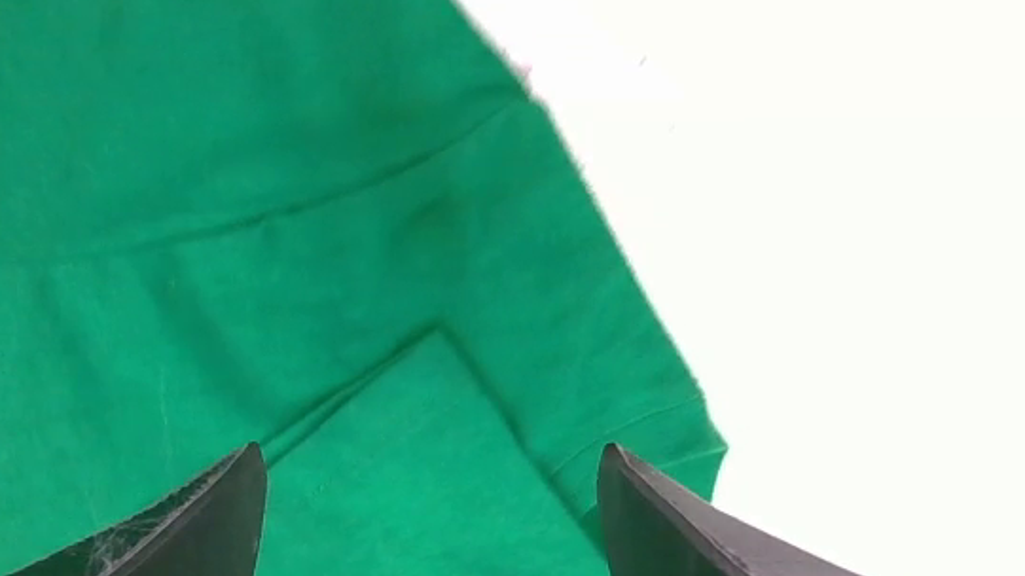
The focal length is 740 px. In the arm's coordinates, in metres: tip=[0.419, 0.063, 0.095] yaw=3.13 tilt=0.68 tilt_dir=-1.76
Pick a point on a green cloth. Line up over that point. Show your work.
Green cloth: pixel (196, 184)
Where the gripper would land: (394, 386)
Gap right in the picture ≈ -0.054 m
Gap up in the picture ≈ 0.058 m
Picture right, in the arm's axes = (cos(yaw), sin(yaw)) = (cos(3.13), sin(3.13)) = (-1.000, 0.012)
Picture up, in the arm's axes = (-sin(yaw), cos(yaw)) = (-0.012, -1.000)
Move = gap right × picture right + gap up × picture up = -0.054 × (-1.000, 0.012) + 0.058 × (-0.012, -1.000) = (0.053, -0.059) m
New position = tip + move = (0.419, 0.063) + (0.053, -0.059) = (0.472, 0.004) m
Length of the move = √(0.053² + (-0.059)²) = 0.079 m
Lined up before the move (within 0.02 m)? 0.079 ≥ 0.02, so no
